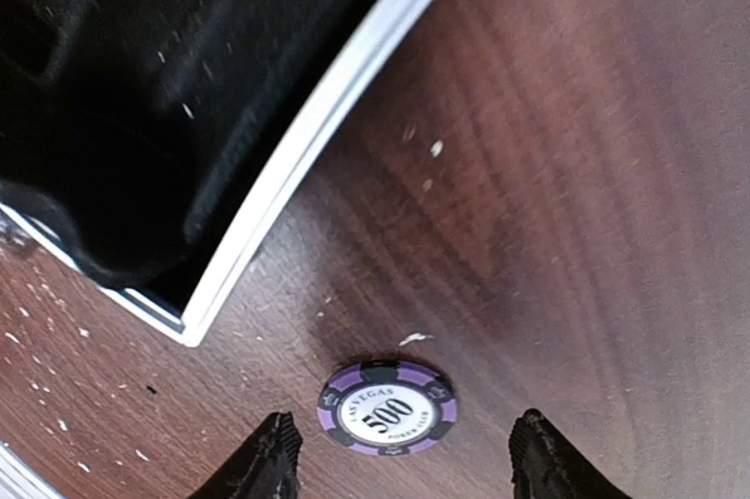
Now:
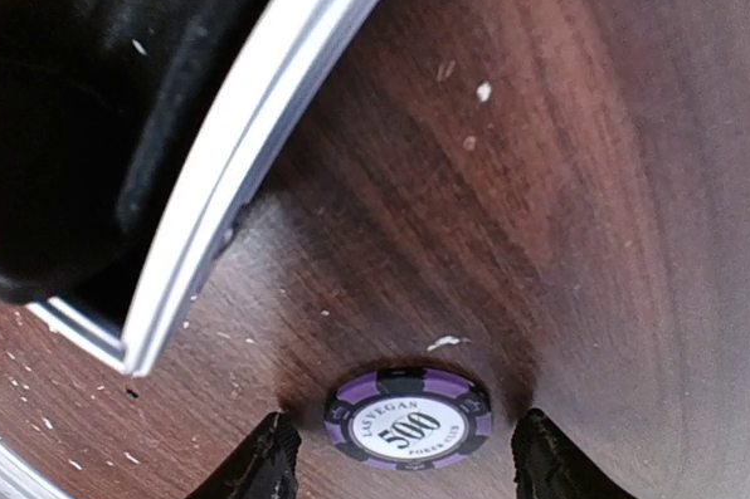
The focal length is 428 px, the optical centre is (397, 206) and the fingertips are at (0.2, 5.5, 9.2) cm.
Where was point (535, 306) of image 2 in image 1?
[483, 309]
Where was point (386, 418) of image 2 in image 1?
[368, 404]
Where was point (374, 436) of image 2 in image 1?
[358, 421]
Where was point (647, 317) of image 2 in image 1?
[578, 320]
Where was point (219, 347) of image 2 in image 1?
[234, 344]
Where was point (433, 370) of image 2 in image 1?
[405, 362]
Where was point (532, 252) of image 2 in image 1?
[478, 266]
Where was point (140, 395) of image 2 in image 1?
[158, 391]
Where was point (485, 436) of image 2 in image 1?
[450, 422]
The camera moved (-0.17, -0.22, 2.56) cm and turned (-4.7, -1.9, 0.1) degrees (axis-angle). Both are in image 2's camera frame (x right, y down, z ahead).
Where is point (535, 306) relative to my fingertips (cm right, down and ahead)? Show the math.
Same point in image 1: (483, 309)
Lens distortion: too large to triangulate
Depth by eye ≈ 7.8 cm
Right of the camera = (x - centre x) × depth / focal length = (535 - 397) × 7.8 / 428 = 2.5 cm
Down from the camera = (y - centre y) × depth / focal length = (306 - 206) × 7.8 / 428 = 1.8 cm
Offset = (right, down, depth) - fingertips = (2.5, 1.8, 7.8) - (0.2, 5.5, 9.2) = (2.3, -3.7, -1.4) cm
Between the fingers? no
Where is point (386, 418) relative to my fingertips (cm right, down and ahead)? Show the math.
Same point in image 1: (368, 404)
Lens distortion: noticeable, but triangulation still works here
With the camera's turn undone = (368, 404) rotated by (4.7, 1.9, -0.1) degrees = (383, 363)
Disparity in y = 363 - 418 = -55 px
Pixels from centre = 363 - 206 = 157 px
Depth = (focal length × move down - pixels from centre × move ahead) / disparity = (428 × (-0.22) - 157 × 2.56) / (-55) = (-94.16 - 401.92) / (-55) = -496.08 / (-55) = 9.0 cm
Right of the camera ≈ -0.3 cm
Down from the camera ≈ 4.9 cm
Offset = (right, down, depth) - fingertips = (-0.3, 4.9, 9.0) - (0.2, 5.5, 9.2) = (-0.5, -0.6, -0.2) cm
Between the fingers? yes
